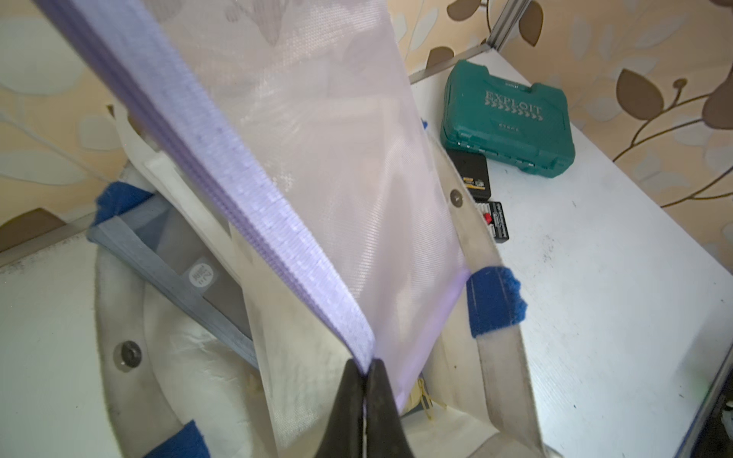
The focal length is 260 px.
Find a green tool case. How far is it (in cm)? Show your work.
Location: (505, 120)
Endpoints: (444, 101), (571, 139)
Apparent span = sqrt((571 - 444)^2 + (139 - 101)^2) = 133 px
True span ≈ 24.1 cm
Depth = focal length * true span / apparent span = 260 * 24.1 / 133 = 47.1 cm
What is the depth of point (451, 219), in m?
0.192
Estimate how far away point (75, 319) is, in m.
0.318
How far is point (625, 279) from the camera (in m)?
0.440
